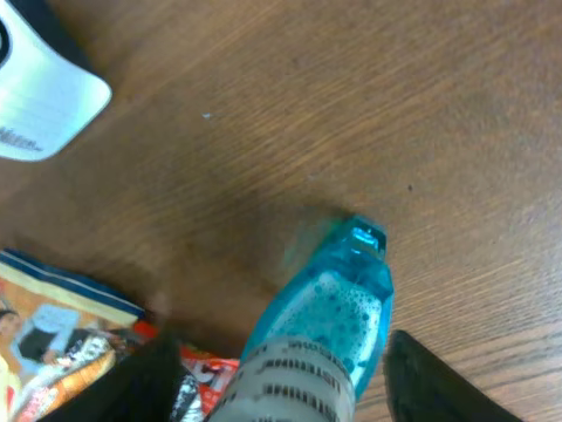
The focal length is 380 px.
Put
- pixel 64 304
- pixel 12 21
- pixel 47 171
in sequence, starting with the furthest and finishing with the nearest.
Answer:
pixel 47 171 > pixel 64 304 > pixel 12 21

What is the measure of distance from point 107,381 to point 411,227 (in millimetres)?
200

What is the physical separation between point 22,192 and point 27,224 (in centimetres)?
2.6

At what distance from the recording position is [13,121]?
9.50 inches

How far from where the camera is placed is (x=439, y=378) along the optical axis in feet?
0.22

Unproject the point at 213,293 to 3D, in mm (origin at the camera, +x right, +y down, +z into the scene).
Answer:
(-47, 58, 269)

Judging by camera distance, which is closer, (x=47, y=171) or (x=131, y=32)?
(x=131, y=32)

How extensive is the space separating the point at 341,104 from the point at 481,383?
191 millimetres

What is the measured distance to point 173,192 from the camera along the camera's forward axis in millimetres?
272

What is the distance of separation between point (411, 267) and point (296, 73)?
14.2 centimetres

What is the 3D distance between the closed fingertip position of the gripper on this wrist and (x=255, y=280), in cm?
16.7

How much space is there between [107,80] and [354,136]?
18.7 centimetres

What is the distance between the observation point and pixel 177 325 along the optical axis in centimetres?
27.9

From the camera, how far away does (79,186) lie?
0.29 metres

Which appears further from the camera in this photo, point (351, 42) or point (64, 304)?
point (64, 304)

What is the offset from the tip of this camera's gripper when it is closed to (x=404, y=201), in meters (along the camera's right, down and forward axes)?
(0.076, -0.041, 0.137)

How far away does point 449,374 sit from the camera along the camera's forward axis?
7.0 cm

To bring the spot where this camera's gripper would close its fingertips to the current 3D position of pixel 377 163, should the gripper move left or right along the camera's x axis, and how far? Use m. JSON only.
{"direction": "right", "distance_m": 0.060}

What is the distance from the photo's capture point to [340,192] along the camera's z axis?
0.24 meters

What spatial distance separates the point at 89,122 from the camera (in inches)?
11.27

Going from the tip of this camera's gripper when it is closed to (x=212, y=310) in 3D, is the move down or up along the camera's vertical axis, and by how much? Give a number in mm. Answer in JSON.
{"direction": "down", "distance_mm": 36}

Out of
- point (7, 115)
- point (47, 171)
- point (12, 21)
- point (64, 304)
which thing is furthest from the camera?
point (47, 171)

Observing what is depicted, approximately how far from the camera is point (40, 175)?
0.30 m

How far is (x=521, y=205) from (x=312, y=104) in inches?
5.40

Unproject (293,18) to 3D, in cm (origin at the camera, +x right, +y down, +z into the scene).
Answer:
(0.8, -12.4, 24.2)

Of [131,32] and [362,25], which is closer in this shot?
[362,25]

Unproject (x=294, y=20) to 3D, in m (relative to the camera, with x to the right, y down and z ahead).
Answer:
(0.009, -0.122, 0.242)
